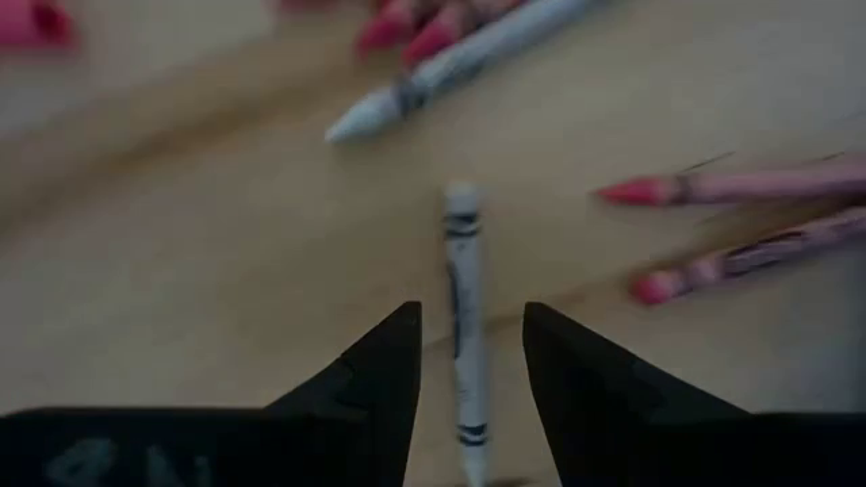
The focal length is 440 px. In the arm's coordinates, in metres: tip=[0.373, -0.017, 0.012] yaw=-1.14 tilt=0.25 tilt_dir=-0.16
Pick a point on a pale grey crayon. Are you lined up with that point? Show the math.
Pale grey crayon: at (464, 325)
Going straight down, the gripper lands at: (464, 307)
Gap right in the picture ≈ 0.001 m
Gap up in the picture ≈ -0.006 m
Picture right, in the arm's axes = (cos(yaw), sin(yaw)) = (cos(-1.14), sin(-1.14)) = (0.418, -0.909)
Picture up, in the arm's axes = (-sin(yaw), cos(yaw)) = (0.909, 0.418)
Move = gap right · picture right + gap up · picture up = 0.001 · (0.418, -0.909) + (-0.006) · (0.909, 0.418) = (-0.005, -0.003) m
Goal = tip + move = (0.373, -0.017) + (-0.005, -0.003) = (0.368, -0.020) m
Distance to move = √((-0.005)² + (-0.003)²) = 0.006 m
Lined up (within 0.02 m)? 0.006 < 0.02, so yes
